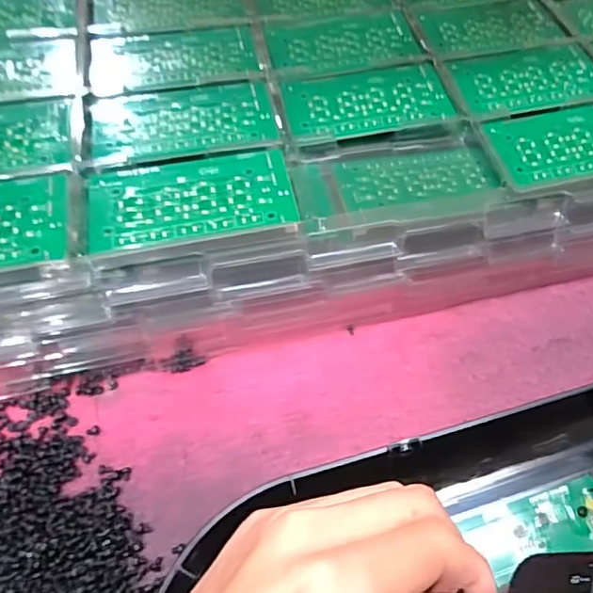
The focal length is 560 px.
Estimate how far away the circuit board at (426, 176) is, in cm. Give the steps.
Endpoints: (338, 187), (493, 168)
Physical size ≈ 9.7 cm
Apparent size = √((493 - 338)² + (187 - 168)²) = 156 px
Distance = focal length · physical size / apparent size = 560 · 9.7 / 156 = 34.8 cm
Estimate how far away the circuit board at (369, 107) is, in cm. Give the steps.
Endpoints: (285, 114), (446, 92)
Physical size ≈ 10.7 cm
Apparent size = √((446 - 285)² + (114 - 92)²) = 162 px
Distance = focal length · physical size / apparent size = 560 · 10.7 / 162 = 37.0 cm
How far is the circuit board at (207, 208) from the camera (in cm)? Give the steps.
Endpoints: (87, 216), (292, 184)
Physical size ≈ 11.3 cm
Apparent size = √((292 - 87)² + (216 - 184)²) = 207 px
Distance = focal length · physical size / apparent size = 560 · 11.3 / 207 = 30.6 cm
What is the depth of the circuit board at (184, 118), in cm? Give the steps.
Endpoints: (90, 134), (273, 112)
Physical size ≈ 11.2 cm
Apparent size = √((273 - 90)² + (134 - 112)²) = 184 px
Distance = focal length · physical size / apparent size = 560 · 11.2 / 184 = 34.1 cm
